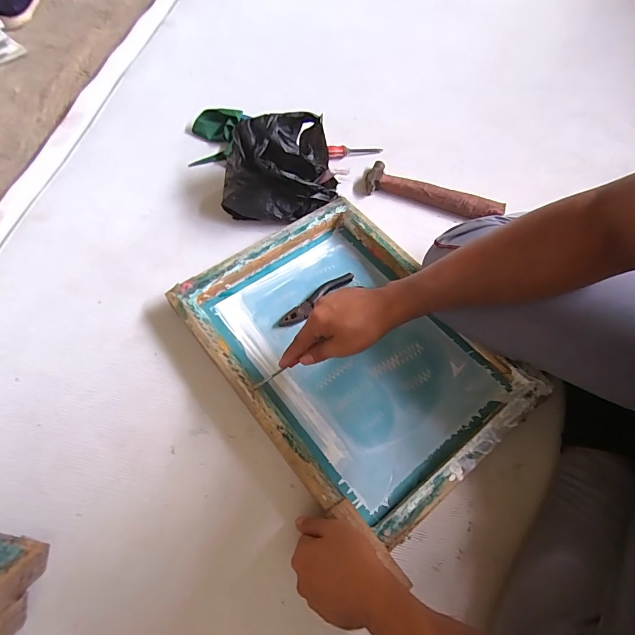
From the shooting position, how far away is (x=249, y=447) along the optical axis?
52.0 centimetres

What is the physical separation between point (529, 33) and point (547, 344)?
996 millimetres

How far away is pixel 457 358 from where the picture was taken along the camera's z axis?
1.955 feet

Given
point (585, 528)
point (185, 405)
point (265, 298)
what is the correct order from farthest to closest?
point (265, 298)
point (185, 405)
point (585, 528)

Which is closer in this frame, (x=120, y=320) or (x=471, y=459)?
(x=471, y=459)

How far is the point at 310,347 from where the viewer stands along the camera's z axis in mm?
492

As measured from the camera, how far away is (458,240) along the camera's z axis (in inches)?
20.59

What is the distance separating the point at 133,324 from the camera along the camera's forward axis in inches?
23.21

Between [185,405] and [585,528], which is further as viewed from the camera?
[185,405]

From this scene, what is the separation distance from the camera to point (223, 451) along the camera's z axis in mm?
517

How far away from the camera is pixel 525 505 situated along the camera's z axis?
1.613 ft

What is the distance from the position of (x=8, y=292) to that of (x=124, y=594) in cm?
45.8

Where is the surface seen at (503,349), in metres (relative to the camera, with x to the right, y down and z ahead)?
(0.252, 0.043, 0.525)

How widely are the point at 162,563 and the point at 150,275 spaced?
413 mm

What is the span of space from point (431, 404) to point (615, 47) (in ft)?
3.654

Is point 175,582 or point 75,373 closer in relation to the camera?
point 175,582

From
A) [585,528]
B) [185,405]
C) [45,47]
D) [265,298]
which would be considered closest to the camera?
[585,528]

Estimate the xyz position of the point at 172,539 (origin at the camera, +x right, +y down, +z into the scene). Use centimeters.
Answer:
(-17.4, 26.6, 46.3)

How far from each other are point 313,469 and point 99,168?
681 millimetres

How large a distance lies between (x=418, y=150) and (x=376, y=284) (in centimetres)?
39.3

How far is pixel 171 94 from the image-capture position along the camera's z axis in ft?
2.791

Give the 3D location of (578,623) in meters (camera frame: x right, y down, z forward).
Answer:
(0.239, 0.280, 0.354)

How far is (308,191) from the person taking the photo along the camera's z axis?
647 millimetres
